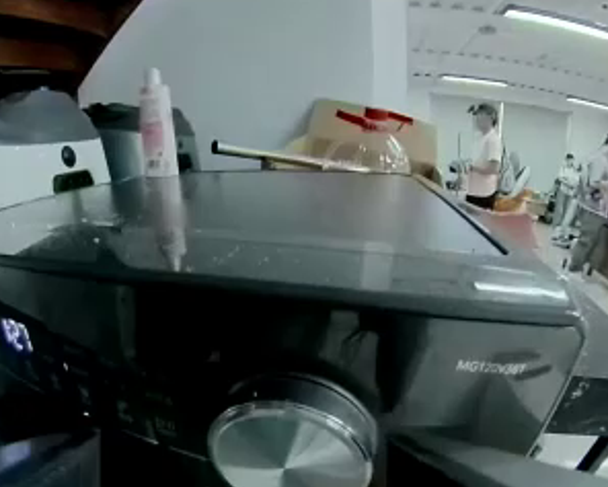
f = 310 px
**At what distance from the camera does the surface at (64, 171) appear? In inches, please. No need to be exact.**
23 inches

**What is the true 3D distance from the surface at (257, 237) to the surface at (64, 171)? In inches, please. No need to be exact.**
28 inches

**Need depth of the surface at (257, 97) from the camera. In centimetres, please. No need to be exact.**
149 centimetres

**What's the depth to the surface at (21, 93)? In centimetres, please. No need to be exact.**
49 centimetres

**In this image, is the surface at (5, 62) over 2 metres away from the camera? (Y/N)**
N

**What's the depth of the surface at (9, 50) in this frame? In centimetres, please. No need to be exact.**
100 centimetres

